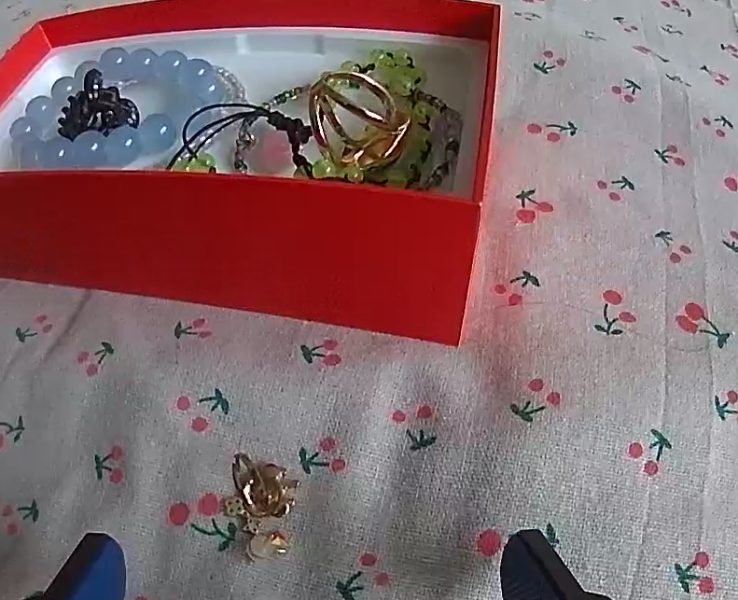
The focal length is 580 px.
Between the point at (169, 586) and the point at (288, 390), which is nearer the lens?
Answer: The point at (169, 586).
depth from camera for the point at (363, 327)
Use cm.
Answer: 15.7 centimetres.
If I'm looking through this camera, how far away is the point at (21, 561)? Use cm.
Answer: 12.3 centimetres.
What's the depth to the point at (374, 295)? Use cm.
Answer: 14.3 centimetres.
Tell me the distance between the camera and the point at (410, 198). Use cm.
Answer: 11.3 centimetres.
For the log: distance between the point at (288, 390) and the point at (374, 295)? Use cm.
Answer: 3.4 centimetres.
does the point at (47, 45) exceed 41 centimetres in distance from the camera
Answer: No.
